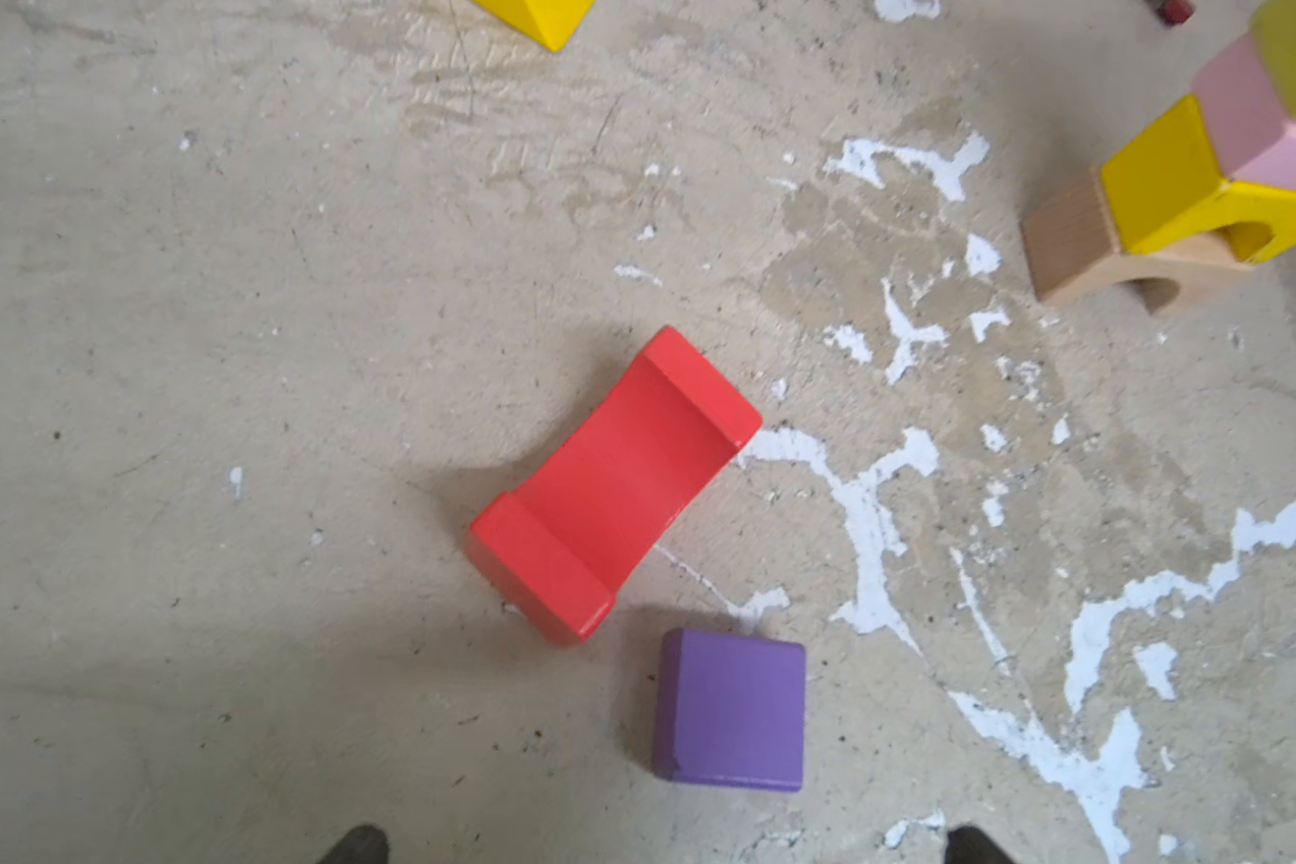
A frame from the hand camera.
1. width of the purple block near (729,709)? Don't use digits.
Three centimetres.
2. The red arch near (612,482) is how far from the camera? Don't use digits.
Fifteen centimetres.
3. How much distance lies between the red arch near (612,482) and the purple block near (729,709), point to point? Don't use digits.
Five centimetres.
